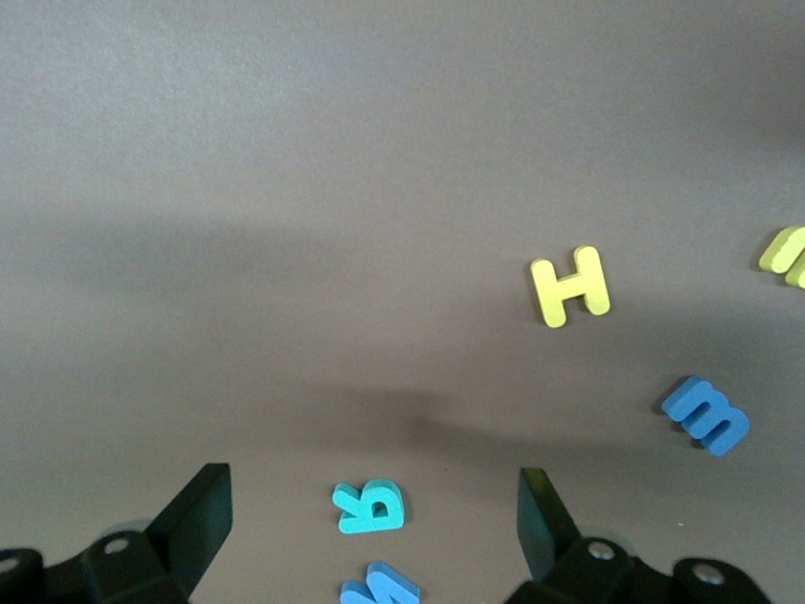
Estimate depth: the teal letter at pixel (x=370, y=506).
~24.8 centimetres
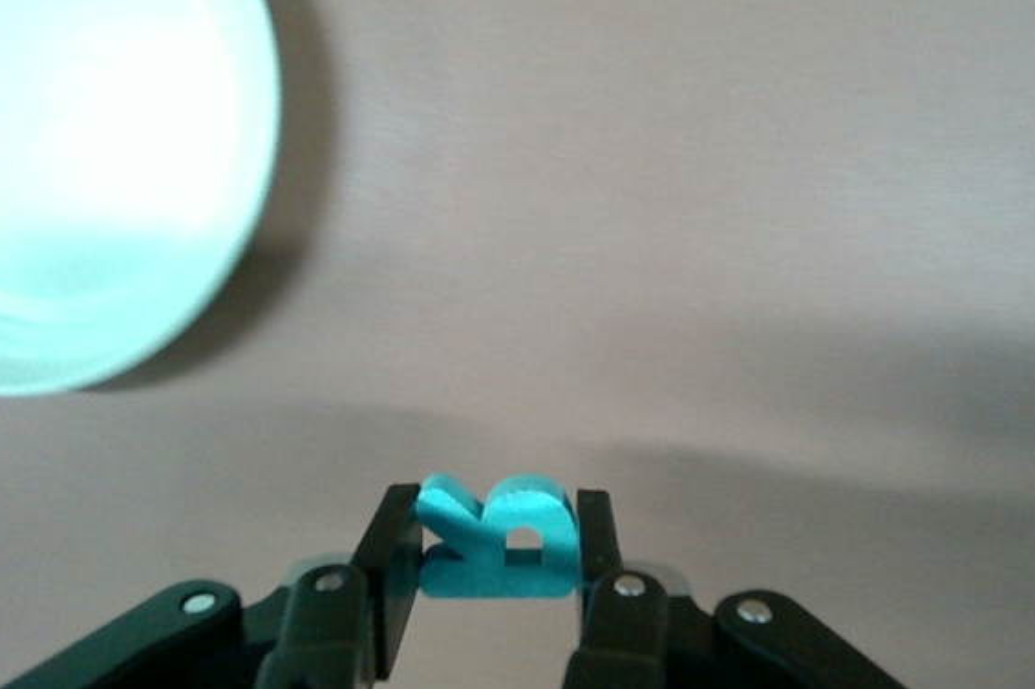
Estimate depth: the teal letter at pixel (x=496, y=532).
~14.5 centimetres
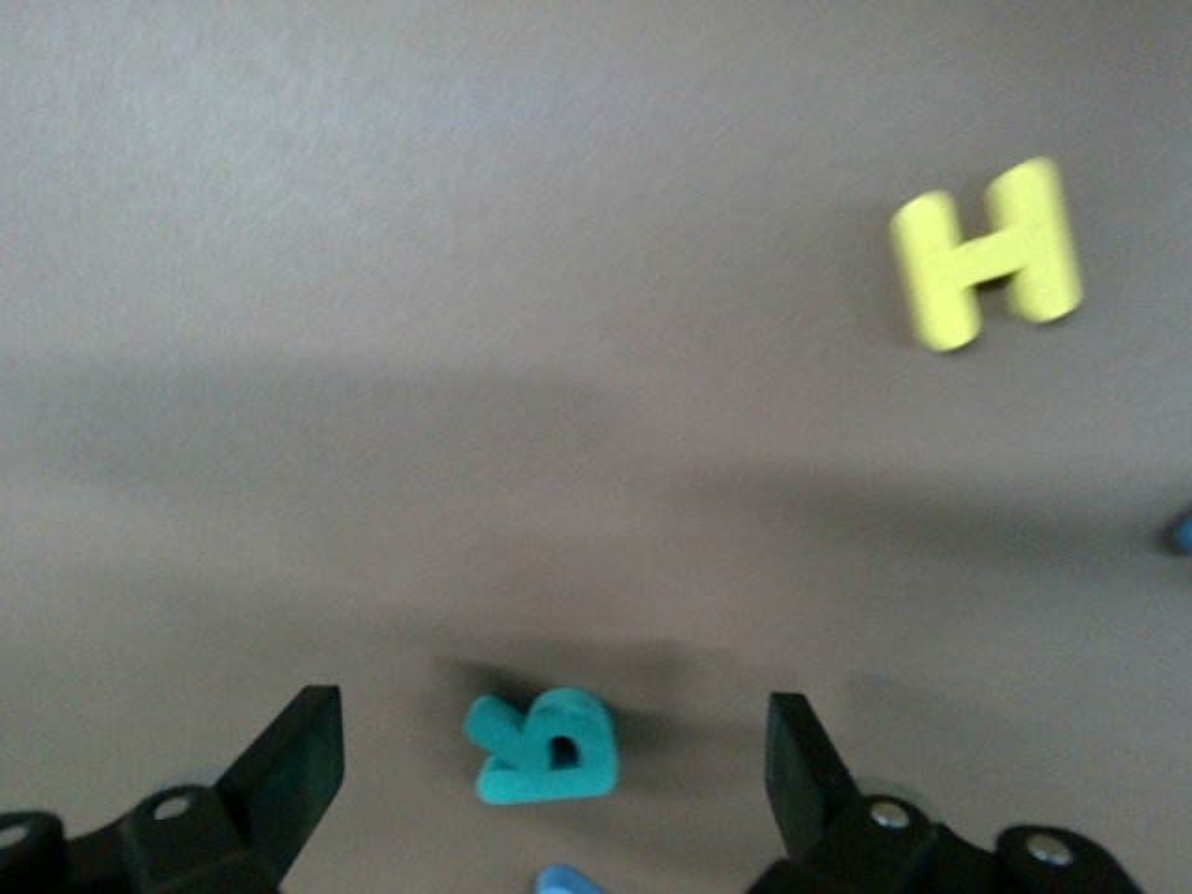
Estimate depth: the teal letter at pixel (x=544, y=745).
~17.2 centimetres
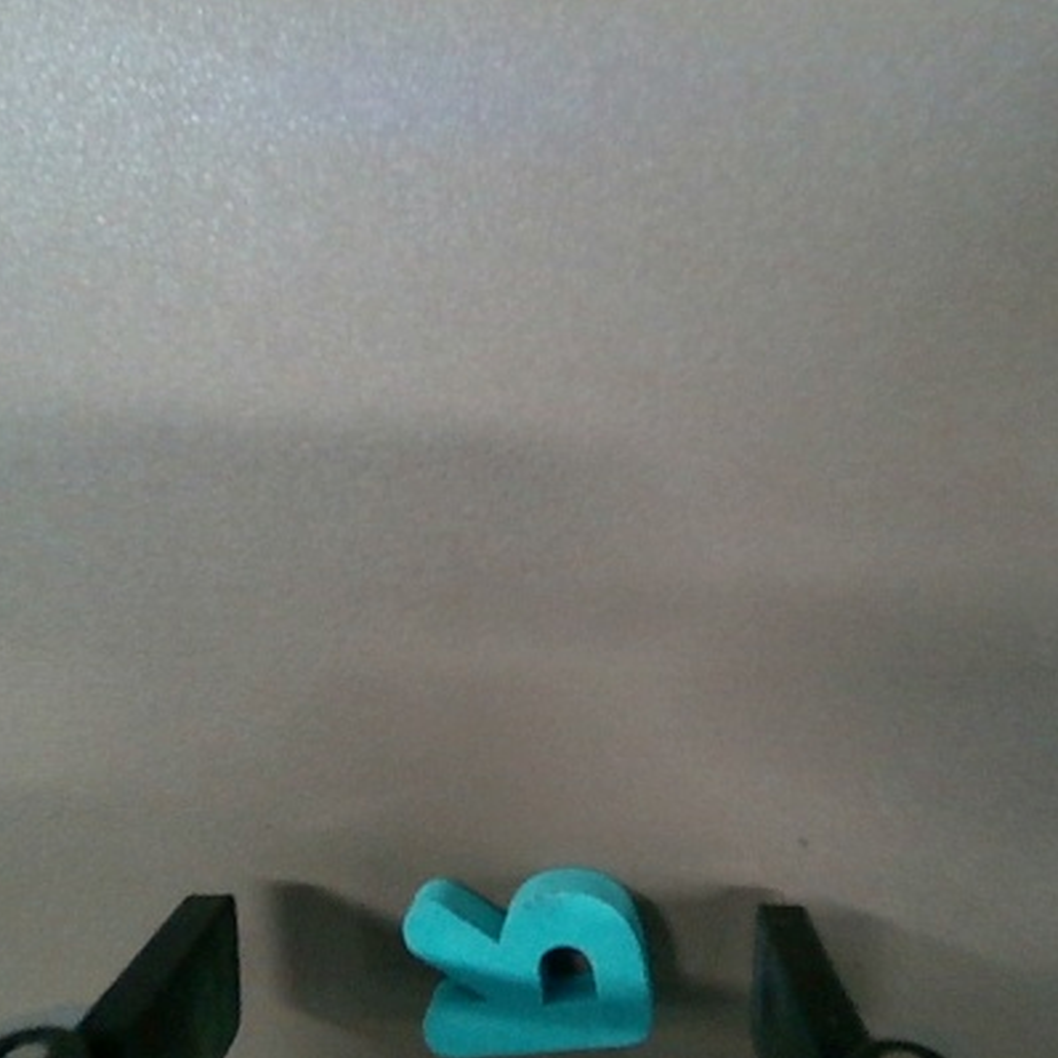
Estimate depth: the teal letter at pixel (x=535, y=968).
~14.7 centimetres
